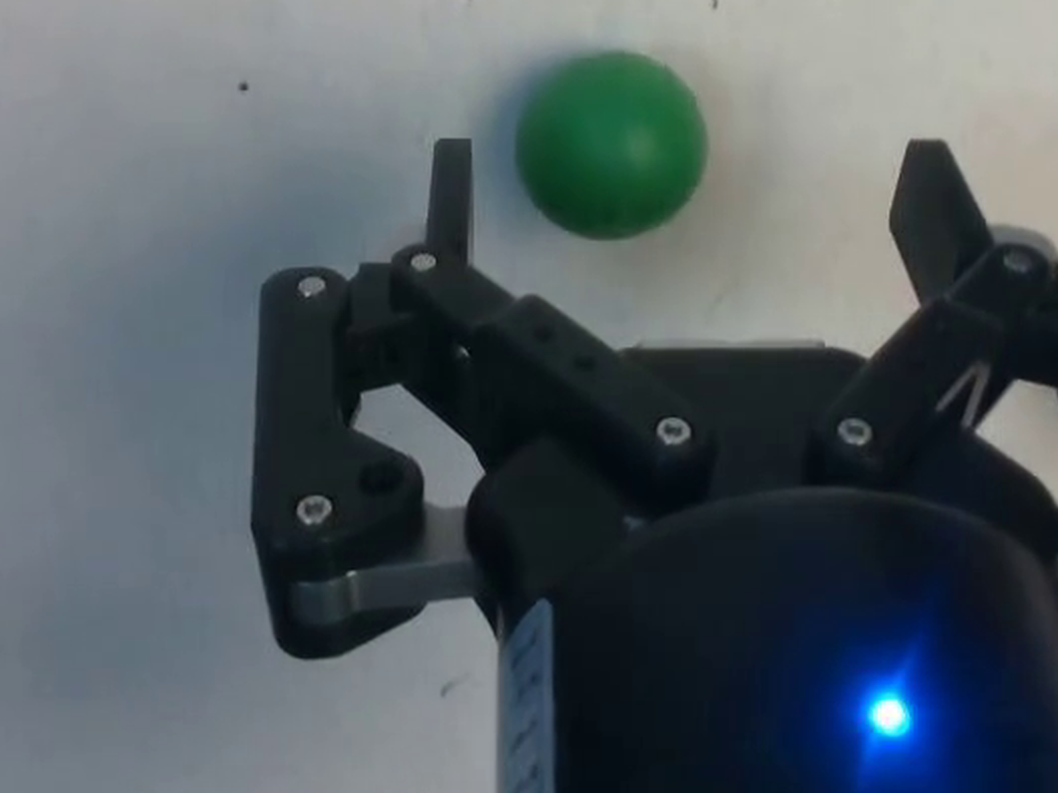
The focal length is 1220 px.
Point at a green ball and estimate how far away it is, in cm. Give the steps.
Position in the image: (611, 143)
Edges: (514, 145), (707, 145)
Span in the image = 707 - 514 = 193 px
Physical span ≈ 4.4 cm
Depth = focal length · physical span / span in the image = 1220 · 4.4 / 193 = 27.8 cm
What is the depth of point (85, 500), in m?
0.36
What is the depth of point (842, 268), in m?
0.34
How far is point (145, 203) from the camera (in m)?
0.31
